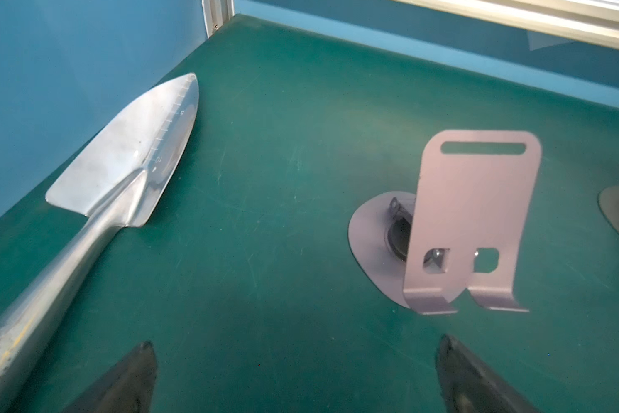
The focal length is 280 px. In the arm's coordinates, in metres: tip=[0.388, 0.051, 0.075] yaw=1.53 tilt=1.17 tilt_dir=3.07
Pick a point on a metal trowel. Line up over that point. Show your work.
Metal trowel: pixel (110, 185)
Going straight down, the gripper lands at: (281, 385)
Gap right in the picture ≈ -0.118 m
Gap up in the picture ≈ 0.102 m
Picture right, in the arm's axes = (cos(yaw), sin(yaw)) = (cos(1.53), sin(1.53)) = (0.041, 0.999)
Picture up, in the arm's axes = (-sin(yaw), cos(yaw)) = (-0.999, 0.041)
Move = gap right * picture right + gap up * picture up = -0.118 * (0.041, 0.999) + 0.102 * (-0.999, 0.041) = (-0.107, -0.114) m
New position = tip + move = (0.388, 0.051) + (-0.107, -0.114) = (0.281, -0.063) m
Distance to move = sqrt((-0.107)^2 + (-0.114)^2) = 0.156 m
Lined up before the move (within 0.02 m)? 0.156 >= 0.02, so no
